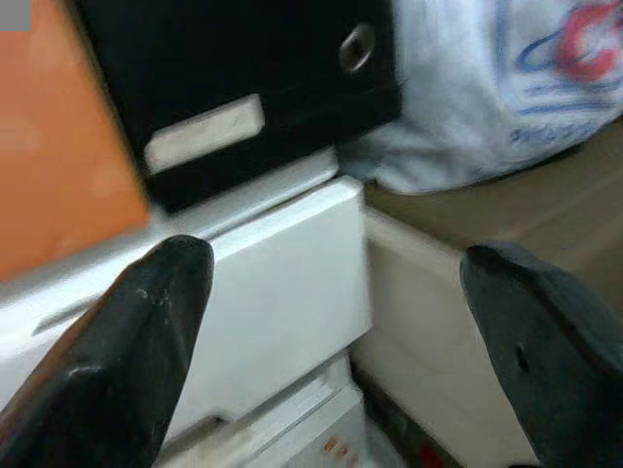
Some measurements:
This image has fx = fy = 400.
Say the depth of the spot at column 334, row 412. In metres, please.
0.485
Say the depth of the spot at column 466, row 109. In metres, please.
0.318
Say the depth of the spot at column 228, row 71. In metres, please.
0.235
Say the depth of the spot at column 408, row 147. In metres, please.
0.335
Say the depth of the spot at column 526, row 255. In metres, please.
0.082
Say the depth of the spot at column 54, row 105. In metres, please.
0.198
